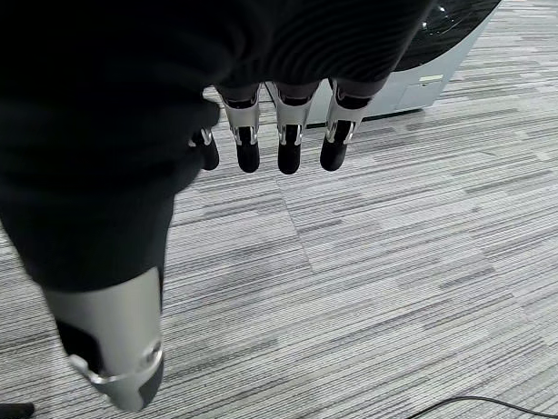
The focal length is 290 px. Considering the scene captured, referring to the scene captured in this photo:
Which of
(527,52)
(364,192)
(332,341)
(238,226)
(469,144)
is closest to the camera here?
(332,341)

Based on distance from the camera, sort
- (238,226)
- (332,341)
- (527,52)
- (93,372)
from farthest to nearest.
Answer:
(527,52)
(238,226)
(332,341)
(93,372)

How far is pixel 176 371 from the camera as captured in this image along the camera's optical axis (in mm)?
509

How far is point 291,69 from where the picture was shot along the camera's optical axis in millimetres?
82

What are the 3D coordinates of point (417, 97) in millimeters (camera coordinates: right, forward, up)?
(437, 955, 352)

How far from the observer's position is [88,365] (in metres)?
0.06

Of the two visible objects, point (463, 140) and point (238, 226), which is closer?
point (238, 226)

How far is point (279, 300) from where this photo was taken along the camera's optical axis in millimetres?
611

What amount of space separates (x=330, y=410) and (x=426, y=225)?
519 millimetres

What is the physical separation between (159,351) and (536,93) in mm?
1633

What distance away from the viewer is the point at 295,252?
0.68 meters

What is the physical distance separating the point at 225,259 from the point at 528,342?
696 mm

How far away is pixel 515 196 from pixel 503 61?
79.8 cm

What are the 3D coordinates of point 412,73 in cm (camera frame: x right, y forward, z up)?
(37.7, 86.0, 38.6)

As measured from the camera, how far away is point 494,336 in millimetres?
634

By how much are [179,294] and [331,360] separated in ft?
1.11

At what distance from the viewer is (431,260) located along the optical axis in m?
0.72

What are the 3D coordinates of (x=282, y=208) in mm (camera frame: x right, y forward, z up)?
(7, 748, 2)

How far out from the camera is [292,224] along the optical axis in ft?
2.38

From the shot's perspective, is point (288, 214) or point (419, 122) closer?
point (288, 214)

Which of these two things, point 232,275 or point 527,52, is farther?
point 527,52

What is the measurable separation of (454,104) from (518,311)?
758mm

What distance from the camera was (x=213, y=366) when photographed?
0.52 meters
